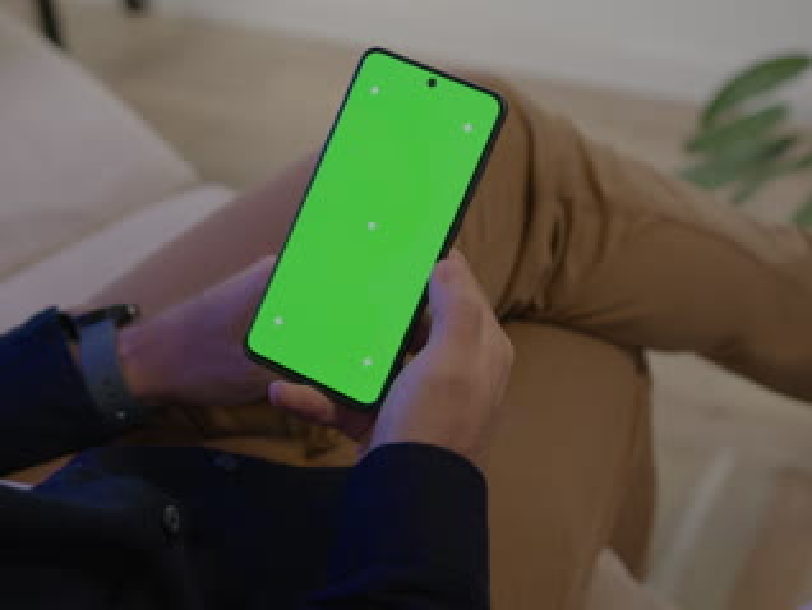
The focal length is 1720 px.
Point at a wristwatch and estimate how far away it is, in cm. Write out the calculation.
Position in the image: (105, 363)
Opposite edges: (95, 310), (121, 430)
Size in pixels = √((121 − 95)² + (430 − 310)²) = 123 px
Physical size ≈ 5.9 cm
Distance from the camera = focal length × physical size ÷ size in pixels = 1720 × 5.9 ÷ 123 = 82.5 cm
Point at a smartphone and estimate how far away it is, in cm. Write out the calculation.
Position in the image: (374, 225)
Opposite edges: (310, 384), (440, 72)
Size in pixels = √((440 − 310)² + (384 − 72)²) = 338 px
Physical size ≈ 15.4 cm
Distance from the camera = focal length × physical size ÷ size in pixels = 1720 × 15.4 ÷ 338 = 78.4 cm
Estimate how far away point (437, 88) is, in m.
0.787
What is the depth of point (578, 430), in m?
0.843
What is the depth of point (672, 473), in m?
1.168
